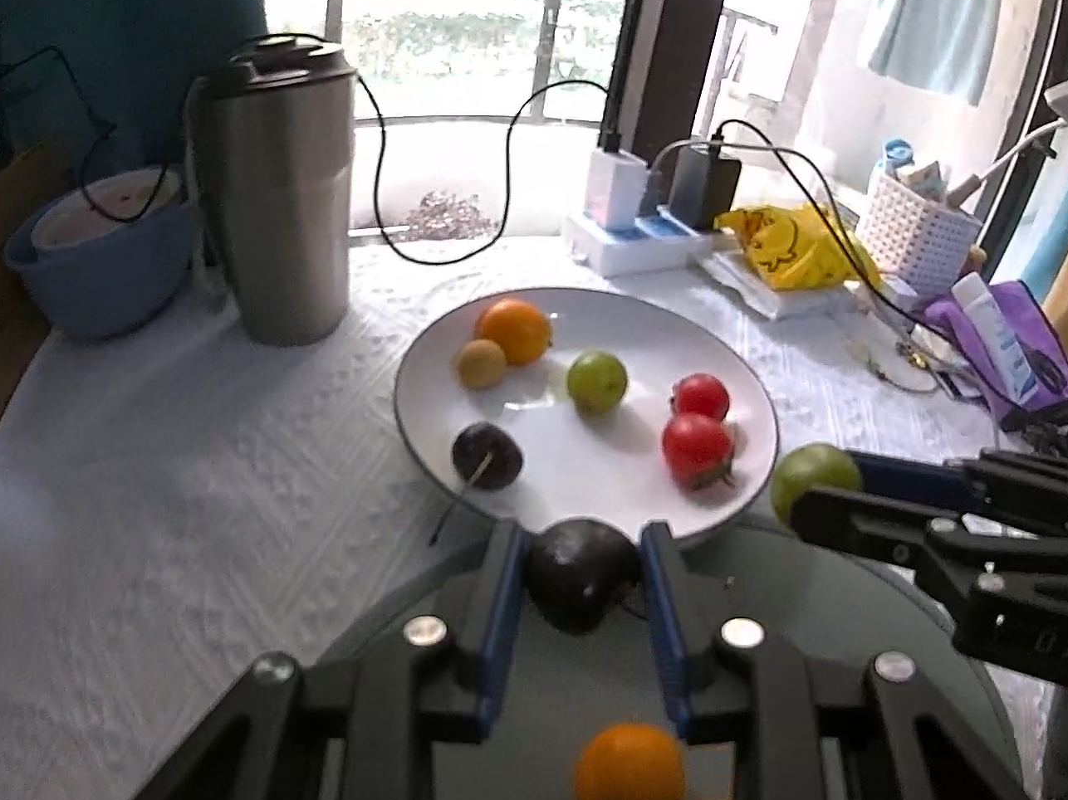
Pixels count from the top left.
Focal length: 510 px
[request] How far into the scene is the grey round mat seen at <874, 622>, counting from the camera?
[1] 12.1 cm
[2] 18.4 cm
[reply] 2
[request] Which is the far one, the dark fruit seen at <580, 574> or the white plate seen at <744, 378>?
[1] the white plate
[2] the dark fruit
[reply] 1
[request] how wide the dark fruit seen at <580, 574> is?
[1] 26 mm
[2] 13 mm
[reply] 1
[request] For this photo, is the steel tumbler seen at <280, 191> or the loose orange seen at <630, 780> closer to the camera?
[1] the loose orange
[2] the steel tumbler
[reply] 1
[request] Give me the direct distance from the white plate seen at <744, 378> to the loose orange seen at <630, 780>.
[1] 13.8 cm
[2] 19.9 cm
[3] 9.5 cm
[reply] 2
